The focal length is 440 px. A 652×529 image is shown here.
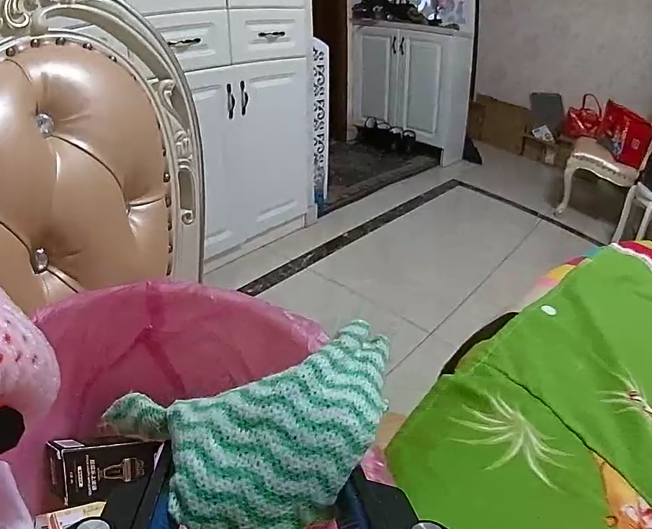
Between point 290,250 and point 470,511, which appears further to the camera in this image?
point 290,250

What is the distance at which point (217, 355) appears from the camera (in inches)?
10.48

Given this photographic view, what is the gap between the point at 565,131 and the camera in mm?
3227

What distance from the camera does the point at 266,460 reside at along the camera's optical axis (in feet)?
0.293

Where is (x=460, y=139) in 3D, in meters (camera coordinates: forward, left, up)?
(3.114, -1.005, 0.938)

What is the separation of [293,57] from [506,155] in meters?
2.460

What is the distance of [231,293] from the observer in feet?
0.815

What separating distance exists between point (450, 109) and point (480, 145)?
2.803 feet

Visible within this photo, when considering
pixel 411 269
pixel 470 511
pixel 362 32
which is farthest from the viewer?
pixel 362 32

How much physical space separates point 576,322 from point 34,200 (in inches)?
17.66

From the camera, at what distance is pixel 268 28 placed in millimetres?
1485

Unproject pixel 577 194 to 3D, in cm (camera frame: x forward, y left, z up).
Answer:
(258.9, -167.1, 52.0)

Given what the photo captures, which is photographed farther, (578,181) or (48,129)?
(578,181)

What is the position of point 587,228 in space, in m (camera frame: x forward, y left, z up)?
(2.417, -1.629, 0.287)

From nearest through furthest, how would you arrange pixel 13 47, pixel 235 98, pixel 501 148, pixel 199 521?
pixel 199 521
pixel 13 47
pixel 235 98
pixel 501 148

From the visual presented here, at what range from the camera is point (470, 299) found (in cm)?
168.2

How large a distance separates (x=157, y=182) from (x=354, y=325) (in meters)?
0.420

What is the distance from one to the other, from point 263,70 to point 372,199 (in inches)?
41.92

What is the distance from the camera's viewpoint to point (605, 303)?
34.0 centimetres

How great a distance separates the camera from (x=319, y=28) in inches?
112.55

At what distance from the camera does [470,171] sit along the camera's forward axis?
2.992 m

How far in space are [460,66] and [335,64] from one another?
886 millimetres

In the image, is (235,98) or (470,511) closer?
(470,511)
